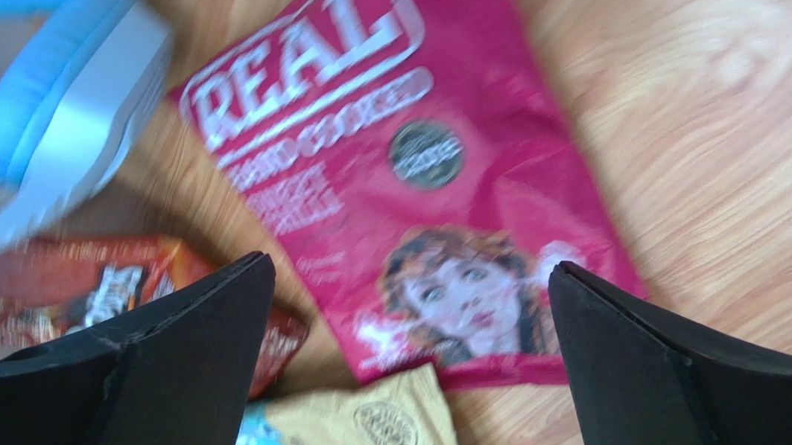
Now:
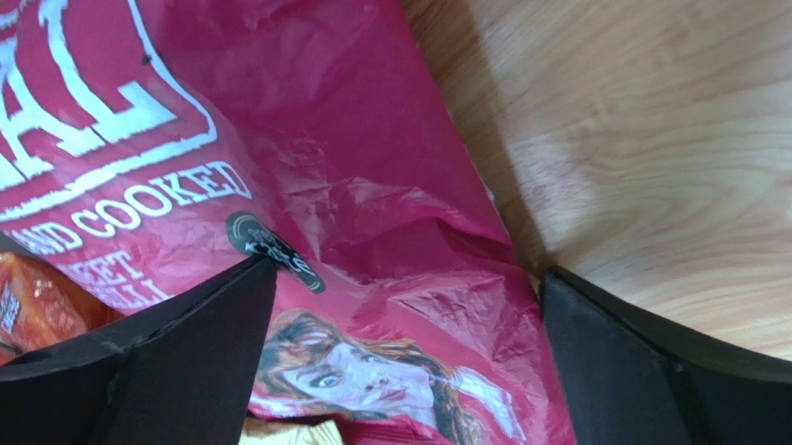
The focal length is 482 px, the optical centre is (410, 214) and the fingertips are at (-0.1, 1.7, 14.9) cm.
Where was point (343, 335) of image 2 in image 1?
[458, 236]
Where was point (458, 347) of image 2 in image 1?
[542, 216]
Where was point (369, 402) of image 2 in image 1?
[463, 326]
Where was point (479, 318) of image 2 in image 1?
[554, 180]
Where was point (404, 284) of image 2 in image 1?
[507, 162]
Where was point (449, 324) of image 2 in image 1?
[535, 194]
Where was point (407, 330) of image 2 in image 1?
[505, 215]
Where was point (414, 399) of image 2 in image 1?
[499, 325]
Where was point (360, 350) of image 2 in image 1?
[464, 264]
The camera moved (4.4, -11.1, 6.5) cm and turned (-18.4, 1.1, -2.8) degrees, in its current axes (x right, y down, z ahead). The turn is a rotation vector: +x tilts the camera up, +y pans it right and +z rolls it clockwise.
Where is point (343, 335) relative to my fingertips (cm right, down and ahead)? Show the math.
In image 1: (458, 236)
Lens distortion: small
Corrected for the turn = (458, 236) rotated by (18.4, -1.1, 2.8) degrees = (453, 80)
Parallax in y = 80 - 335 = -255 px
Pixels from centre = 80 - 214 = -134 px
Depth = (focal length * move down - pixels from centre * move ahead) / parallax = (482 * (-11.1) - (-134) * 6.5) / (-255) = (-5350.2 - (-871)) / (-255) = -4479.2 / (-255) = 17.6 cm
Right of the camera = (x - centre x) * depth / focal length = (343 - 410) * 17.6 / 482 = -2.4 cm
Down from the camera = (y - centre y) * depth / focal length = (335 - 214) * 17.6 / 482 = 4.4 cm
From the fingertips = (right, down, depth) - fingertips = (-2.4, 4.4, 17.6) - (-0.1, 1.7, 14.9) = (-2.3, 2.7, 2.7) cm
Between the fingers? no
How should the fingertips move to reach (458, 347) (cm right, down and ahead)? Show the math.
In image 1: (542, 216)
Lens distortion: small
Corrected for the turn = (542, 216) rotated by (18.4, -1.1, 2.8) degrees = (542, 63)
Parallax in y = 63 - 347 = -284 px
Pixels from centre = 63 - 214 = -151 px
Depth = (focal length * move down - pixels from centre * move ahead) / parallax = (482 * (-11.1) - (-151) * 6.5) / (-284) = (-5350.2 - (-981.5)) / (-284) = -4368.7 / (-284) = 15.4 cm
Right of the camera = (x - centre x) * depth / focal length = (458 - 410) * 15.4 / 482 = 1.5 cm
Down from the camera = (y - centre y) * depth / focal length = (347 - 214) * 15.4 / 482 = 4.2 cm
From the fingertips = (right, down, depth) - fingertips = (1.5, 4.2, 15.4) - (-0.1, 1.7, 14.9) = (1.6, 2.5, 0.5) cm
Between the fingers? no
